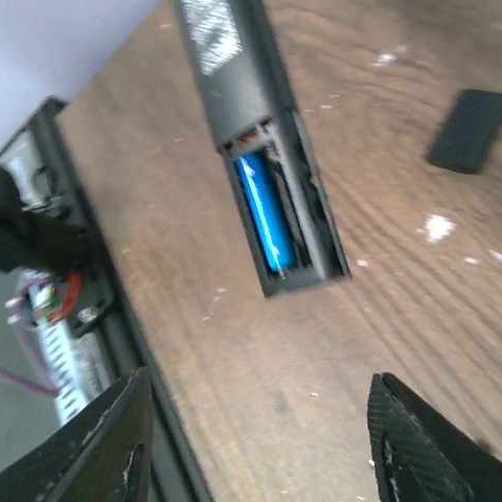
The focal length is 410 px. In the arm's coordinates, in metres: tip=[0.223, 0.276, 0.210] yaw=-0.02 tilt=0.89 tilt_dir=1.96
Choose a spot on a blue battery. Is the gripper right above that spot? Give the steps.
Blue battery: pixel (258, 185)
Spot straight below the gripper: (412, 402)
Offset right in the picture ≈ -0.018 m
Offset up in the picture ≈ 0.073 m
Picture right, in the arm's axes = (cos(yaw), sin(yaw)) = (cos(-0.02), sin(-0.02)) = (1.000, -0.020)
Picture up, in the arm's axes = (-sin(yaw), cos(yaw)) = (0.020, 1.000)
Move = offset right × picture right + offset up × picture up = -0.018 × (1.000, -0.020) + 0.073 × (0.020, 1.000) = (-0.017, 0.073) m
New position = tip + move = (0.223, 0.276) + (-0.017, 0.073) = (0.206, 0.349) m
Distance to move = √((-0.017)² + 0.073²) = 0.075 m
Lined up (within 0.02 m)? 0.075 ≥ 0.02, so no
